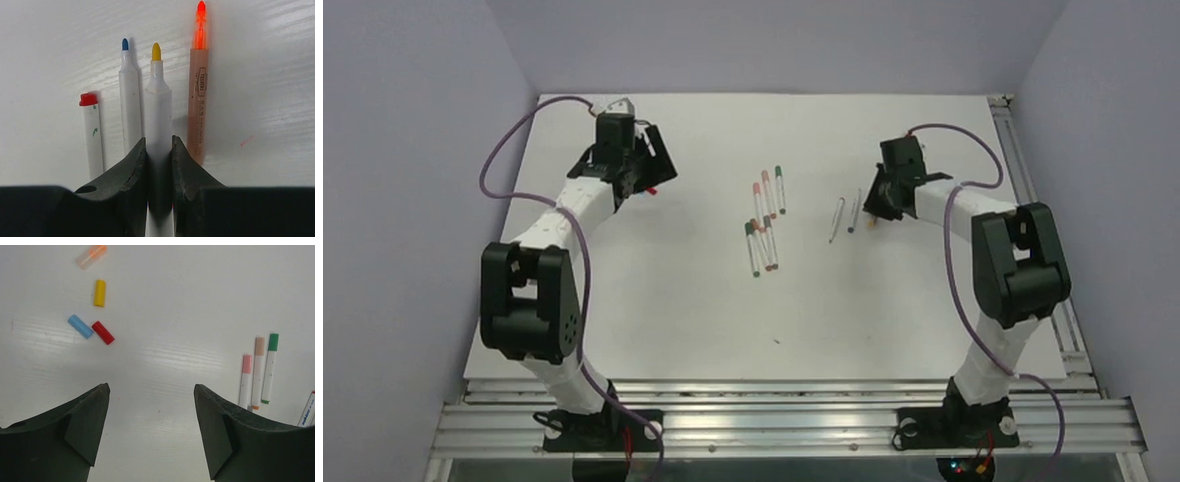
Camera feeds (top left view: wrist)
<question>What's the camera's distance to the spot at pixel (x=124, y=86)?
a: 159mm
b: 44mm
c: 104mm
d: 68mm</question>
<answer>a</answer>
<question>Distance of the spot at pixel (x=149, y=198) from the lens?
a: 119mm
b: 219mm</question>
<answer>a</answer>
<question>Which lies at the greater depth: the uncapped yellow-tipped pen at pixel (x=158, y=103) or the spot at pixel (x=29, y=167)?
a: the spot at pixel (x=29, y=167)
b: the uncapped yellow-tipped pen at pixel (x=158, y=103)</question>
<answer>a</answer>
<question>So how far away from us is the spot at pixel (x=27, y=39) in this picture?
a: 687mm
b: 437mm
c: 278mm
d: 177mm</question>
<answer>d</answer>
